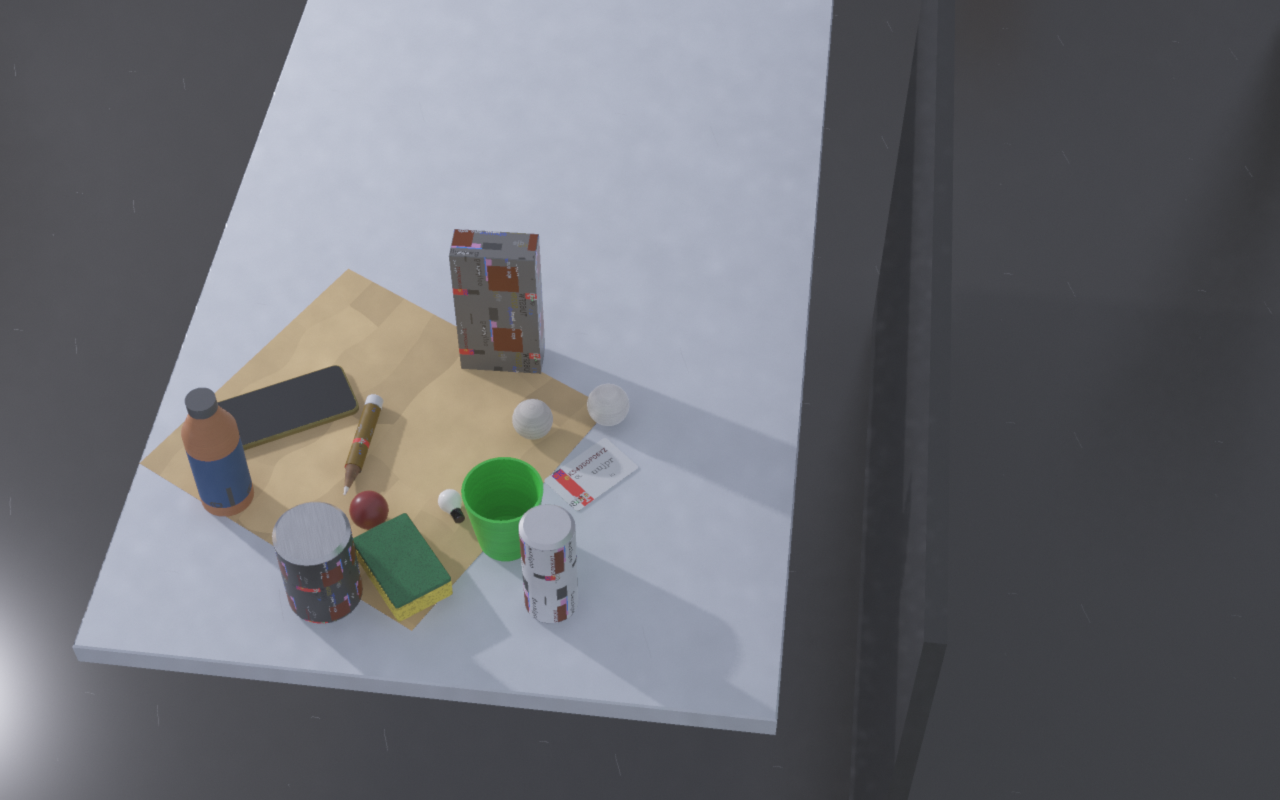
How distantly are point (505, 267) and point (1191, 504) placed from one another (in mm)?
1281

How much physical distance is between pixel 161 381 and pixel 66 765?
0.658 meters

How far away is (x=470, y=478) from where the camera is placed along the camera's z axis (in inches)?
71.29

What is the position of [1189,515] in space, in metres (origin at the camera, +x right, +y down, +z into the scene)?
(0.802, 0.169, 2.673)

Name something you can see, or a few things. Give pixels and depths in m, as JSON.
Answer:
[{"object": "ball", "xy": [608, 404], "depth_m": 1.921}, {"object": "card", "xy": [591, 474], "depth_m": 1.912}]

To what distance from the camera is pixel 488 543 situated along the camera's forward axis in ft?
5.960

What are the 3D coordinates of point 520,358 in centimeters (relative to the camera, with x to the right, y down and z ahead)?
(-12.9, -4.5, 198.1)

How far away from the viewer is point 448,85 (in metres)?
2.299

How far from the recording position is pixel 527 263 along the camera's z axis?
186.4 cm

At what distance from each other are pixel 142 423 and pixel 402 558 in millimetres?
1100

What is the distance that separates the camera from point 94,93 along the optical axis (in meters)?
3.243

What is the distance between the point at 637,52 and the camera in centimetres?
234.1

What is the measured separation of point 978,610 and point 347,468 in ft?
3.445

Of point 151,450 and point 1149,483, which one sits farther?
point 1149,483

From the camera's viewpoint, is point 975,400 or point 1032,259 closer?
point 975,400

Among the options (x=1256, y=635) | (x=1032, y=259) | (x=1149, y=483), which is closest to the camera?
(x=1256, y=635)

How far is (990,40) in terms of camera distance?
131.72 inches

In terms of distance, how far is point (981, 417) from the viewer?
2.787 m
